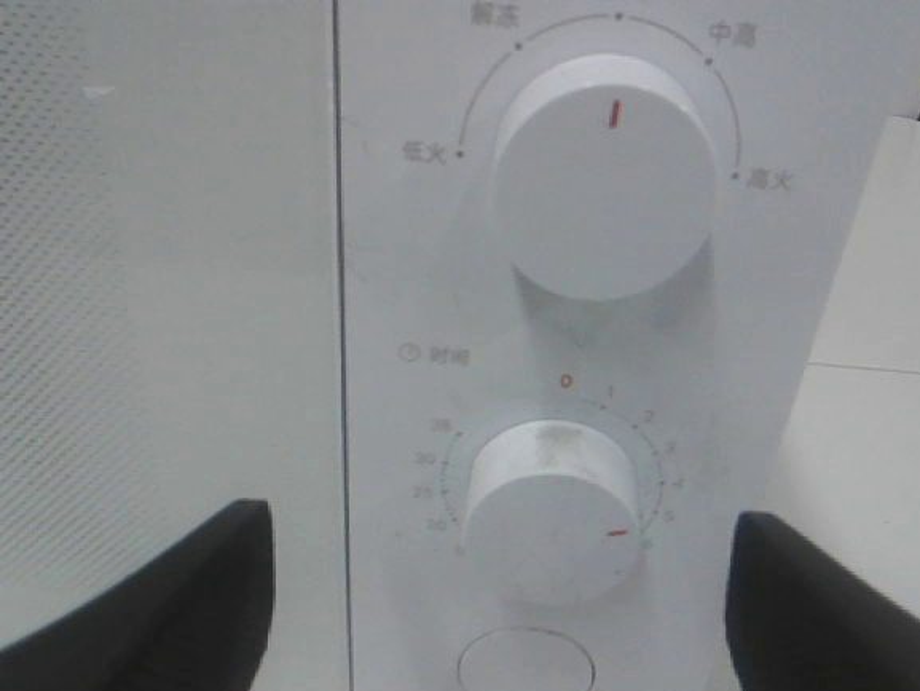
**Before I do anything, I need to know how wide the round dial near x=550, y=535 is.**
approximately 3.3 centimeters

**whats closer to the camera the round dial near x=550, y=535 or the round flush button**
the round dial

